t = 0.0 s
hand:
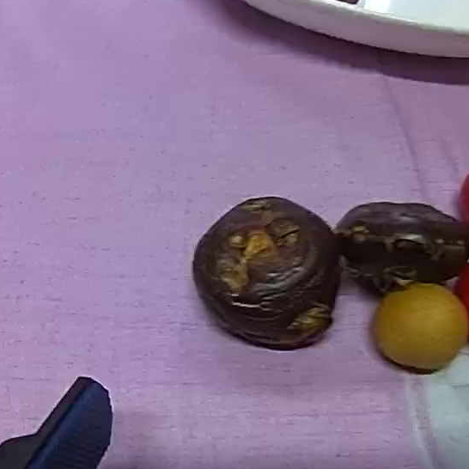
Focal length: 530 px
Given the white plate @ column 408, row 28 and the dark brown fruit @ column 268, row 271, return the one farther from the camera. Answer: white plate
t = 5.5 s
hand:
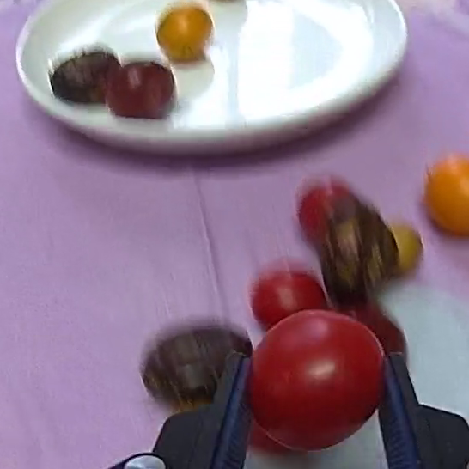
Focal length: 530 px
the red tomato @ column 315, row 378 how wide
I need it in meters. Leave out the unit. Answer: 0.028
